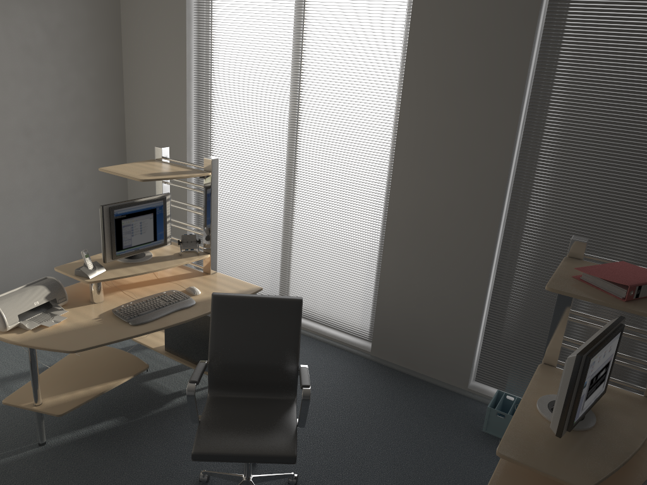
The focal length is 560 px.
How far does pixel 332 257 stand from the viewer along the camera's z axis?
4525mm

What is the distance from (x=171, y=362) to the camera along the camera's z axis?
13.8ft

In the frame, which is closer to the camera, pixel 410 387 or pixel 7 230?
pixel 410 387

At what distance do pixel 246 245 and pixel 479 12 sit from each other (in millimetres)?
2700

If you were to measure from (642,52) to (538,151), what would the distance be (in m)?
0.76

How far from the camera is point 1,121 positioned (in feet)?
14.2

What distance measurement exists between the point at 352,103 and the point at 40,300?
2.45 m

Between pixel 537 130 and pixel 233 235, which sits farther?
pixel 233 235

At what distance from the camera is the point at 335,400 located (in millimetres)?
3929

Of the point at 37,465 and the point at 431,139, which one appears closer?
the point at 37,465

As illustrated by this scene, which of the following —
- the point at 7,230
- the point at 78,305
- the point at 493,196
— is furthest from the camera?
the point at 7,230

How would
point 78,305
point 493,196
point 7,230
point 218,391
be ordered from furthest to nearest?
point 7,230
point 493,196
point 78,305
point 218,391

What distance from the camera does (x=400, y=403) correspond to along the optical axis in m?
3.95

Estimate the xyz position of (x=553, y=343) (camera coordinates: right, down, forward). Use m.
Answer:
(1.16, 0.51, 2.82)

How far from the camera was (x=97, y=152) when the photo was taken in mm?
5149

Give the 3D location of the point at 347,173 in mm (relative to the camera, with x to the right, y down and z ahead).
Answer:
(180, -522, 4265)

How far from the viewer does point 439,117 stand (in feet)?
12.2

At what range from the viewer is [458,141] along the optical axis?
145 inches

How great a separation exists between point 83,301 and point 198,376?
118 cm

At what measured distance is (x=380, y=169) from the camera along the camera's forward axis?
411cm

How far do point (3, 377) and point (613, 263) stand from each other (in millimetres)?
3857

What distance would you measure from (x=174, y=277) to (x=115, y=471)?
1.29m

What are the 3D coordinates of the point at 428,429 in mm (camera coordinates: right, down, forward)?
(691, 1234, 3702)
